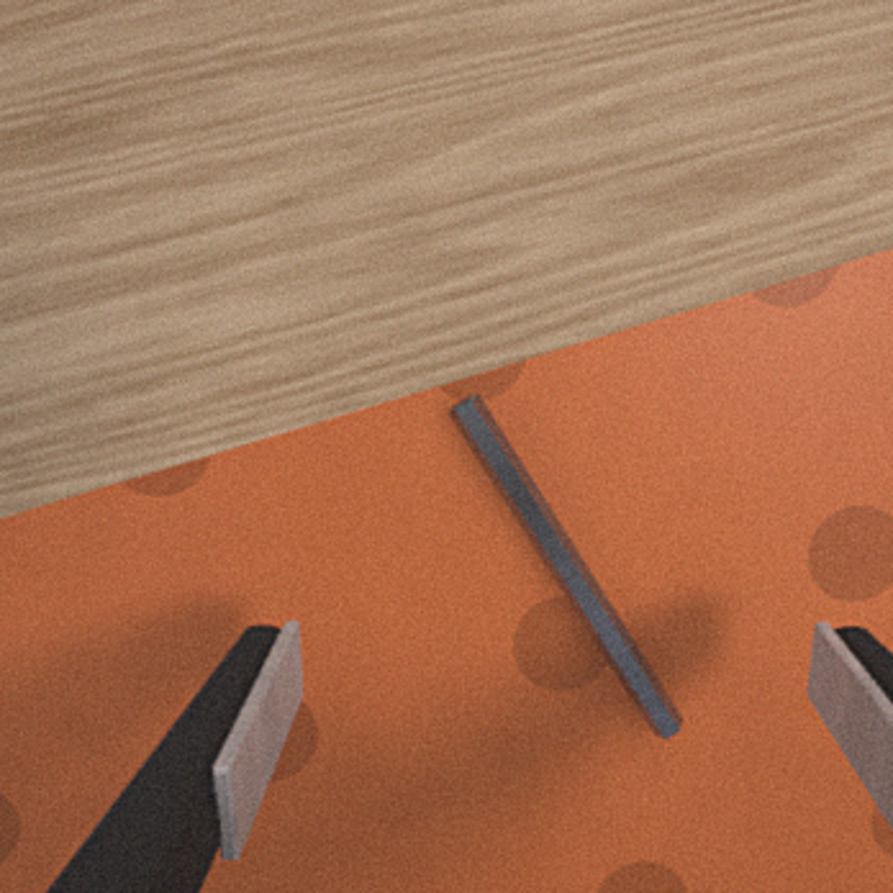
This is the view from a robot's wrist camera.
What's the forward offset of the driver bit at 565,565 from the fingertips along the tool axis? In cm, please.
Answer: 1.9 cm
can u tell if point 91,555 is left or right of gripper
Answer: left
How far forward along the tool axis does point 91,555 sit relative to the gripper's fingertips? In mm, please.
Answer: 20 mm
